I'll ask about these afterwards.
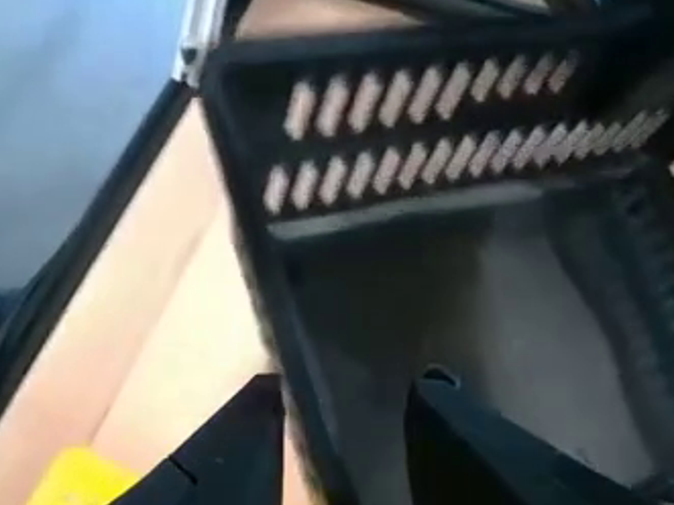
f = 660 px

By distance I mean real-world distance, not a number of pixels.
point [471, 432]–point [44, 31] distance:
1733 mm.
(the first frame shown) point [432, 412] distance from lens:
90 mm.
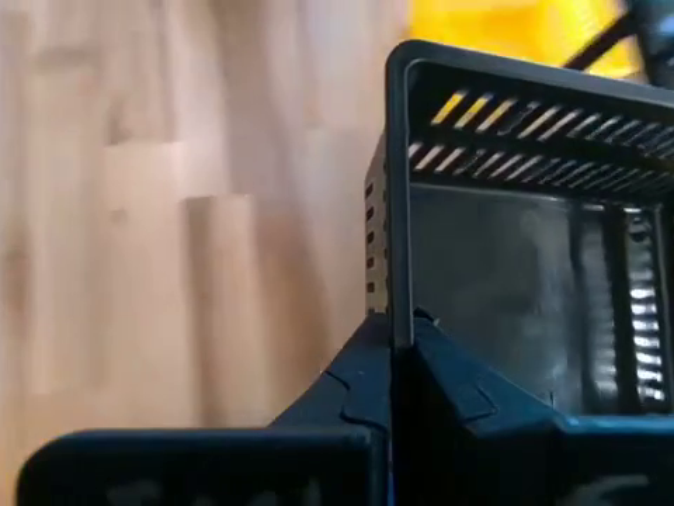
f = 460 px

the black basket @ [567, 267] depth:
187 mm.
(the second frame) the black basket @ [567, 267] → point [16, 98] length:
333 mm.
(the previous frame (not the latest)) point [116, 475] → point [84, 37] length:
1490 mm.
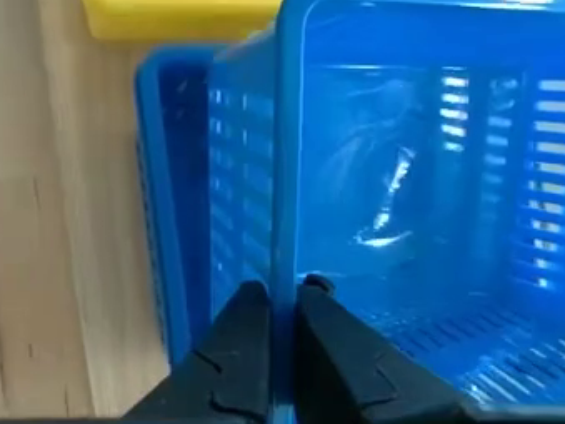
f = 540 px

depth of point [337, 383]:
69 mm.
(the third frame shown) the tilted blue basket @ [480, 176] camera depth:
232 mm.
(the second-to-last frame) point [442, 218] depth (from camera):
176 mm.
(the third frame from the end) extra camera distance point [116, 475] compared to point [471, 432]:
209 mm.
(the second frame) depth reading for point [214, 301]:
289 mm.
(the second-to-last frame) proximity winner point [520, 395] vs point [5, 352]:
Point [520, 395].
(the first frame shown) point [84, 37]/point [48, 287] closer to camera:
Point [48, 287].
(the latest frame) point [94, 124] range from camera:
244 mm.
